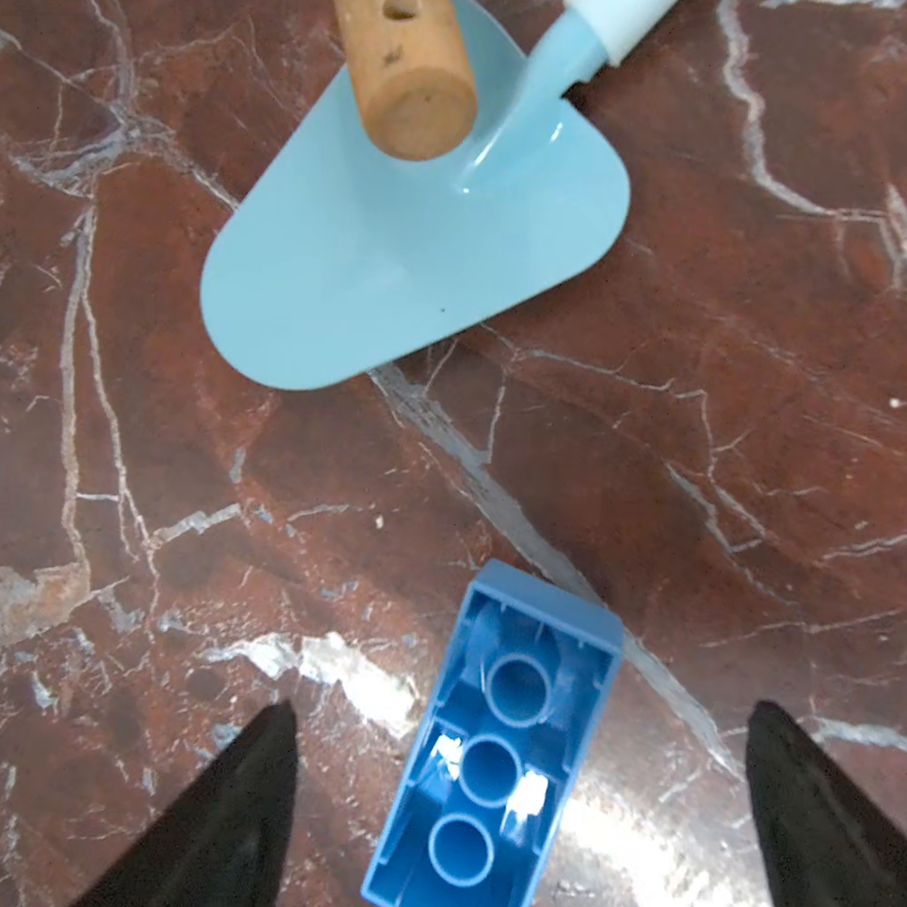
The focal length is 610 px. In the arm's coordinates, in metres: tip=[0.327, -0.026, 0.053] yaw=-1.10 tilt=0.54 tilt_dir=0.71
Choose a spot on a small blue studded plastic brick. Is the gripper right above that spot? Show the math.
Small blue studded plastic brick: pixel (536, 645)
Going straight down, the gripper lands at: (535, 676)
Offset right in the image ≈ 0.000 m
Offset up in the image ≈ 0.005 m
Image right, in the arm's axes = (cos(yaw), sin(yaw)) = (cos(-1.10), sin(-1.10)) = (0.454, -0.891)
Image up, in the arm's axes = (-sin(yaw), cos(yaw)) = (0.891, 0.454)
Move = offset right * image right + offset up * image up = 0.000 * (0.454, -0.891) + 0.005 * (0.891, 0.454) = (0.004, 0.002) m
New position = tip + move = (0.327, -0.026) + (0.004, 0.002) = (0.331, -0.024) m
Length of the move = sqrt(0.004^2 + 0.002^2) = 0.004 m
Lined up (within 0.02 m)? 0.004 < 0.02, so yes
